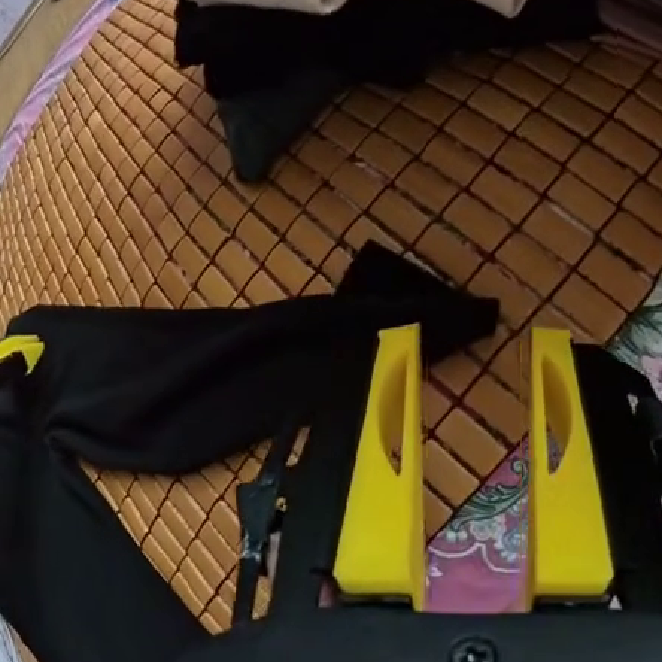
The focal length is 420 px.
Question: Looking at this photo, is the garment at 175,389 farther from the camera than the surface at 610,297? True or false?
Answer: true

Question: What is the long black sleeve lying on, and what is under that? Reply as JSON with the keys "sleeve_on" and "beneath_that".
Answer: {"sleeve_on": "brown tiled mat", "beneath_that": "pink floral fabric"}

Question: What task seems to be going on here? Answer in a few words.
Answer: Handling or folding clothes

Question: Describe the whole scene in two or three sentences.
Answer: A gripper with yellow fingers is held over a brown mat made of small rectangular tiles. A black piece of clothing is spread out on the left, and more dark and beige fabric lies at the top. Pink fabric with a floral pattern shows past the edge of the mat.

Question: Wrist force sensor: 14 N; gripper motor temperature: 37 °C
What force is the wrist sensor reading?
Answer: The wrist force sensor reads 14 N.

